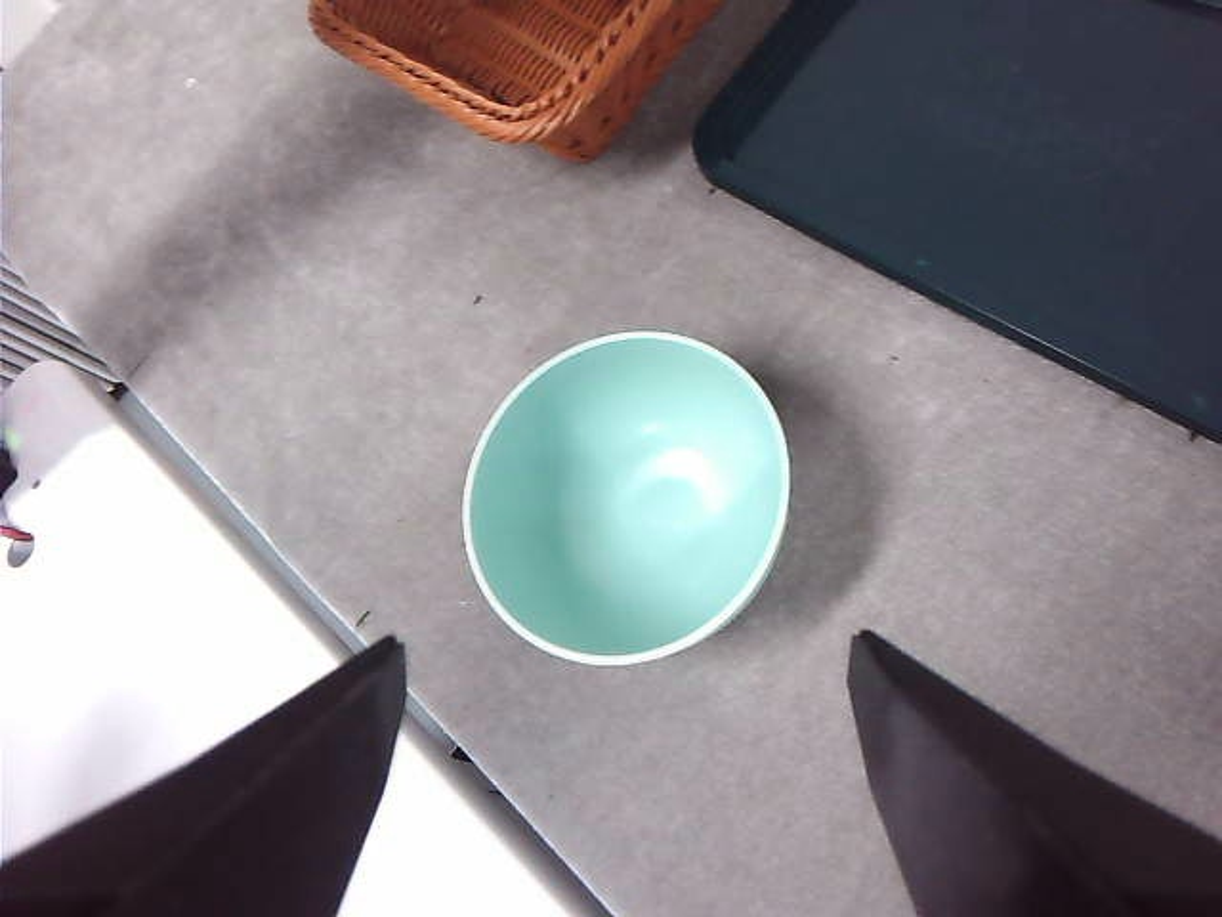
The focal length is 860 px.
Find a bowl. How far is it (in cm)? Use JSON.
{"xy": [627, 497], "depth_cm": 35.0}
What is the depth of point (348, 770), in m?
0.101
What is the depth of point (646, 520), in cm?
34.5
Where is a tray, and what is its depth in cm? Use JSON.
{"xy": [995, 174], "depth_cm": 34.4}
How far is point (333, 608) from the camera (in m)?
0.387
